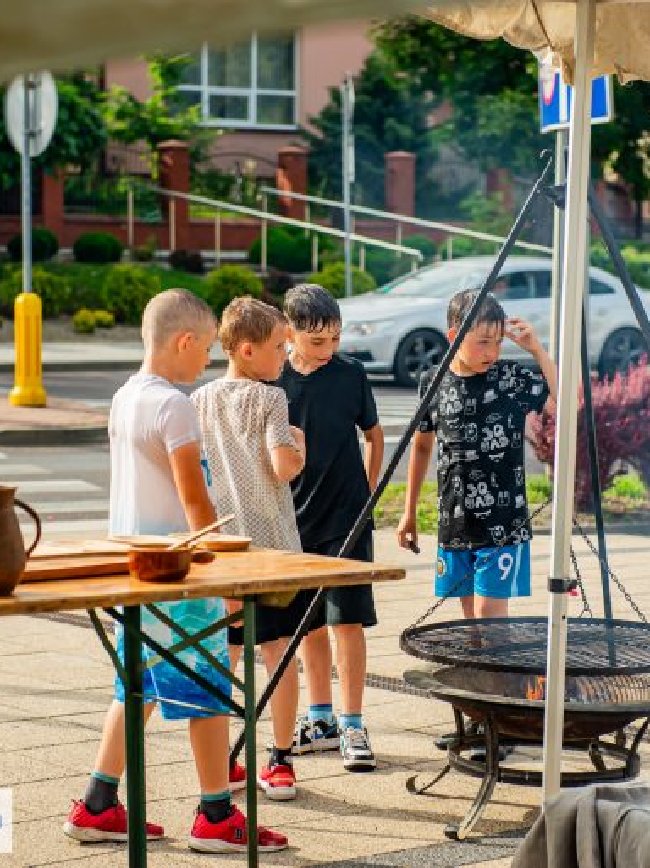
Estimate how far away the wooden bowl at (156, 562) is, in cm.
479.7
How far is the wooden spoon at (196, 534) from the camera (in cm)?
507.2
